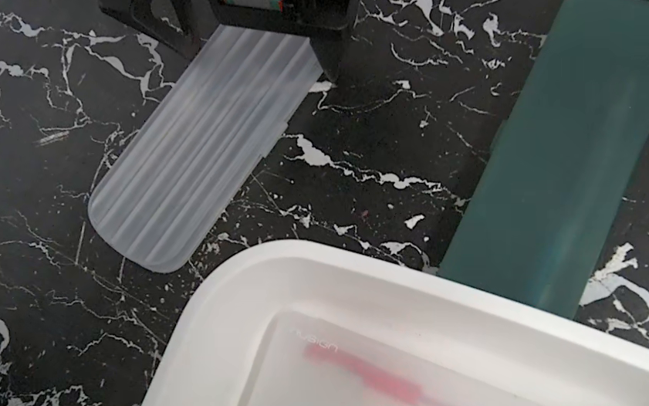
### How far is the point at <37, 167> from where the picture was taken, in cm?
About 39.1 centimeters.

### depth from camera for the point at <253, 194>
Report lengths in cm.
About 33.7 centimeters.

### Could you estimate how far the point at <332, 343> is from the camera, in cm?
About 26.7 centimeters.

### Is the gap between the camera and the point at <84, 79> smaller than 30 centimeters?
No.

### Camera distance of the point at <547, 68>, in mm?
About 288 millimeters.

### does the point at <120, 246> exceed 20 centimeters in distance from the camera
Yes.

